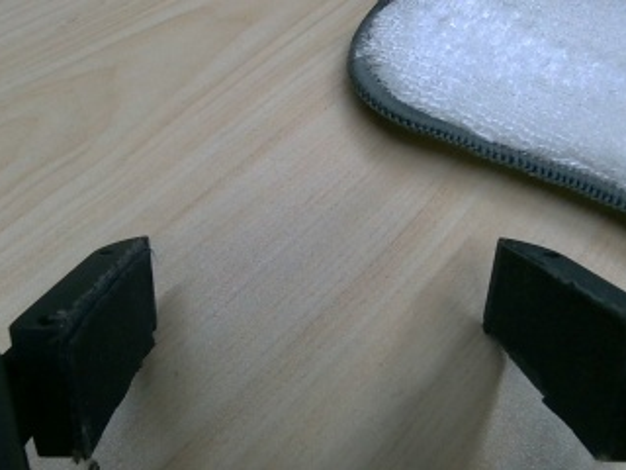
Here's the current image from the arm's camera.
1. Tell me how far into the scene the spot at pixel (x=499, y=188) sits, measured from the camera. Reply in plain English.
I'd say 13 centimeters.
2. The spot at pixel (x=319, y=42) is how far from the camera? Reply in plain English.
15 centimeters from the camera.
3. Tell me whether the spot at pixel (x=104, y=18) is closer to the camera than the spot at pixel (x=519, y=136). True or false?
False.
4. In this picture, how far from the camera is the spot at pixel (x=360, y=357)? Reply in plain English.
Maybe 10 centimeters.
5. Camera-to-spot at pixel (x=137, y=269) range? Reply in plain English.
About 8 centimeters from the camera.
